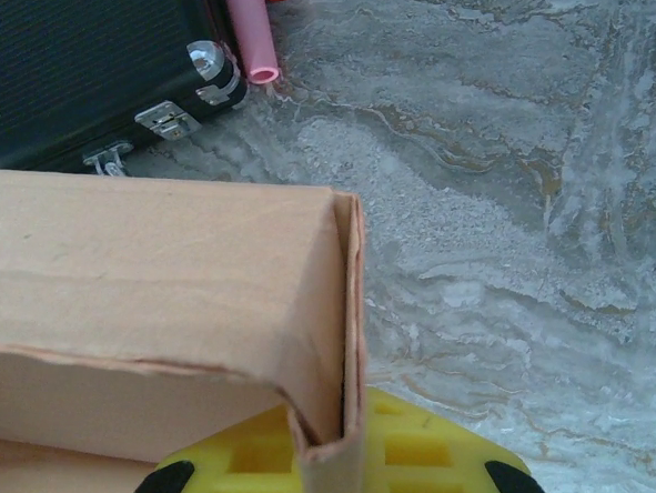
Question: distance from the point at 542,103 to the point at 163,171?
[A] 0.26 meters
[B] 0.45 meters
Answer: A

Question: distance from the point at 124,84 to the point at 602,239?
[A] 0.29 meters
[B] 0.19 meters
[C] 0.13 meters
Answer: A

Question: distance from the point at 520,36 to the point at 252,178?
[A] 0.11 meters
[B] 0.19 meters
Answer: B

Question: Find the depth of the point at 542,103.
[A] 0.12 meters
[B] 0.26 meters
[C] 0.03 meters
[D] 0.06 meters
Answer: B

Question: Report the depth value at the point at 520,36.
[A] 0.50 meters
[B] 0.27 meters
Answer: B

